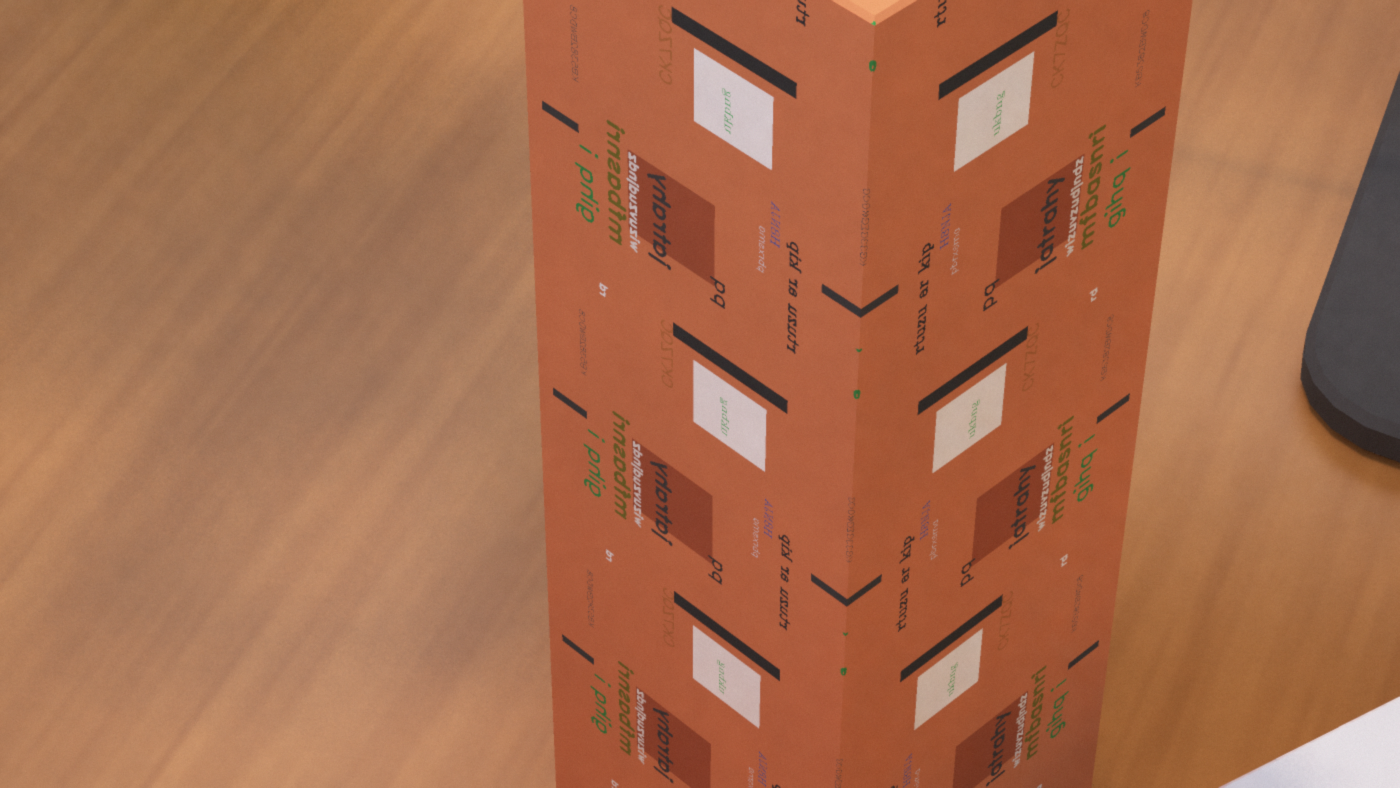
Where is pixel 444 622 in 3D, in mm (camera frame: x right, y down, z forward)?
(-50, 44, 634)

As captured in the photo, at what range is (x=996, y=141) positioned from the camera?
0.453 metres

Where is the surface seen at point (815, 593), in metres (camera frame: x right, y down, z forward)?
(0.017, 0.030, 0.495)

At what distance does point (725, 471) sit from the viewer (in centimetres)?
49.7

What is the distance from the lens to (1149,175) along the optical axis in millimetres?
490

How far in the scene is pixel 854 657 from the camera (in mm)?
500

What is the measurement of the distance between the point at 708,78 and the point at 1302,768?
0.574ft

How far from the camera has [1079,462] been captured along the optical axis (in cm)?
52.2

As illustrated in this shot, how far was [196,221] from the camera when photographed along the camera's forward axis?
28.46 inches

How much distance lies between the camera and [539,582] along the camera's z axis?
0.642 m

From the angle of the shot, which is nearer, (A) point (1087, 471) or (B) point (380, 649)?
(A) point (1087, 471)

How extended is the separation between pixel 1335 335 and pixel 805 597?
0.727 ft

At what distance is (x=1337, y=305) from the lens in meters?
0.688

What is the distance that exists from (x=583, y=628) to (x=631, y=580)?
0.95 inches

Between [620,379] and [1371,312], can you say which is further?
[1371,312]

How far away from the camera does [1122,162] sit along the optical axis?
1.582 feet

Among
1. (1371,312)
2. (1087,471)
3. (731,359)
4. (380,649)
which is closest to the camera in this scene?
(731,359)

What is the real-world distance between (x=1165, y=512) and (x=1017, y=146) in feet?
0.698

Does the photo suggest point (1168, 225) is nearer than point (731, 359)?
No

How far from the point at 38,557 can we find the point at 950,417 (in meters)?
0.236

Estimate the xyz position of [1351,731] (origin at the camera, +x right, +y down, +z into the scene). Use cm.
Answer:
(11.0, 5.7, 55.3)

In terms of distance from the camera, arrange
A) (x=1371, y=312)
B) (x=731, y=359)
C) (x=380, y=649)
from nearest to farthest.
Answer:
(x=731, y=359)
(x=380, y=649)
(x=1371, y=312)

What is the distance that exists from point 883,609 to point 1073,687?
7.7cm
